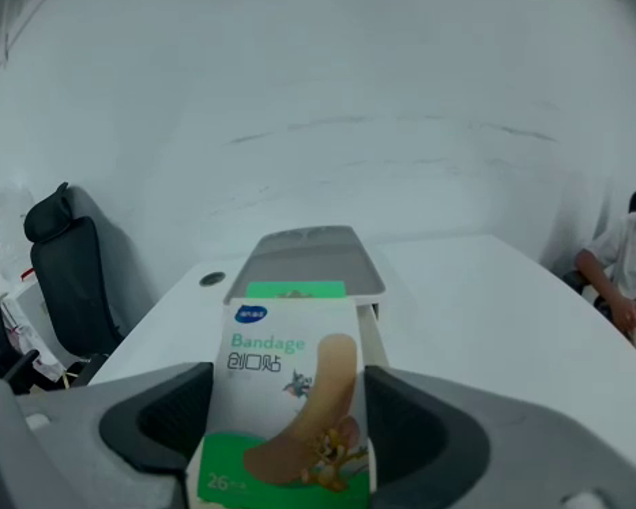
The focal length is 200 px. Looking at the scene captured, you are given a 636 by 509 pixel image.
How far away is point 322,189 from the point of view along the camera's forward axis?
1.672ft

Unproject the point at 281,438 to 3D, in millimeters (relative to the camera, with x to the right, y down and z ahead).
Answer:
(-13, 74, 64)

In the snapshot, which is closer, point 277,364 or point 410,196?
point 277,364

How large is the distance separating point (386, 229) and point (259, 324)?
0.523m

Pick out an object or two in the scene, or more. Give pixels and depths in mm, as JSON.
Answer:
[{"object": "small white-and-green bandage package", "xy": [285, 379], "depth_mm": 77}]

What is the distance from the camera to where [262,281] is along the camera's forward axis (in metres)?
0.278

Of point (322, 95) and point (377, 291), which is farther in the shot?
point (322, 95)

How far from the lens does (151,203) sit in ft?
1.614

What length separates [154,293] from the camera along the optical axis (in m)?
0.624

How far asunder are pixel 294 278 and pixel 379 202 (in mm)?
359

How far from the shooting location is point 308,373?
79 mm

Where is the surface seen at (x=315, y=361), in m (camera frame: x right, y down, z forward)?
(0.000, 0.046, 0.082)

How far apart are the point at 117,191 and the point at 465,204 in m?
1.055

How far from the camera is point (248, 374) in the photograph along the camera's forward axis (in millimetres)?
77

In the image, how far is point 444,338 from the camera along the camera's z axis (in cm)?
26.6

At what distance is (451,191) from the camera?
519 mm

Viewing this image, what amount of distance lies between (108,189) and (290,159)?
60.8cm

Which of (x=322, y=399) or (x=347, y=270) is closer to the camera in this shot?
(x=322, y=399)
